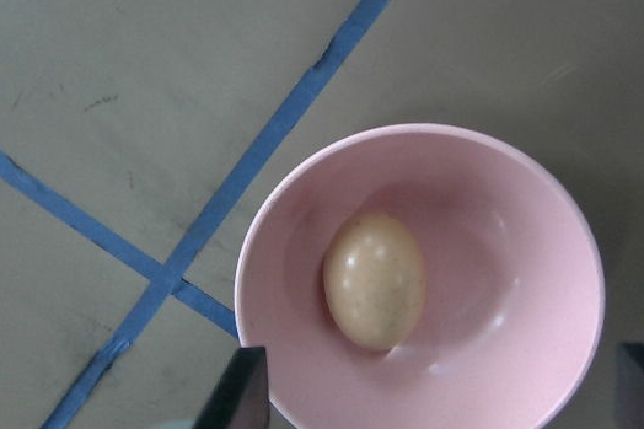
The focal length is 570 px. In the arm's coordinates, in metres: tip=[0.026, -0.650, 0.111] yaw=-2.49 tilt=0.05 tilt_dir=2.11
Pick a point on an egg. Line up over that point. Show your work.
Egg: at (374, 279)
Where the gripper would land: (422, 255)
Offset right in the image ≈ -0.021 m
Offset up in the image ≈ -0.006 m
Image right, in the arm's axes = (cos(yaw), sin(yaw)) = (cos(-2.49), sin(-2.49)) = (-0.795, -0.606)
Image up, in the arm's axes = (-sin(yaw), cos(yaw)) = (0.606, -0.795)
Move = offset right × image right + offset up × image up = -0.021 × (-0.795, -0.606) + (-0.006) × (0.606, -0.795) = (0.013, 0.017) m
Goal = tip + move = (0.026, -0.650) + (0.013, 0.017) = (0.039, -0.633) m
Distance to move = √(0.013² + 0.017²) = 0.021 m
Lined up already (within 0.02 m)? 0.021 ≥ 0.02, so no
